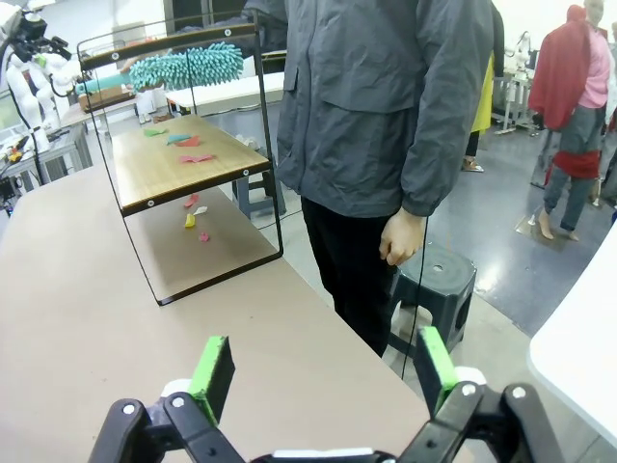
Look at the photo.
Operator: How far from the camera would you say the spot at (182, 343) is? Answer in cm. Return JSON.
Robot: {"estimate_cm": 40.9}
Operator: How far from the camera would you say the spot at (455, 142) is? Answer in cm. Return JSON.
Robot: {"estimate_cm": 50.0}
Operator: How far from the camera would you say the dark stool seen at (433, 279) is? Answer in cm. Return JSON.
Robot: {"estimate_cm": 114.8}
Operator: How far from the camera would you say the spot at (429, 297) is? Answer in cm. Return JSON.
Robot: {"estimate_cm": 112.5}
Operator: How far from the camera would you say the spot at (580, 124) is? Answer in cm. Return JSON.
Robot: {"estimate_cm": 142.3}
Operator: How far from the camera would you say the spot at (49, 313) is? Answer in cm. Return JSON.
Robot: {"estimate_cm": 44.8}
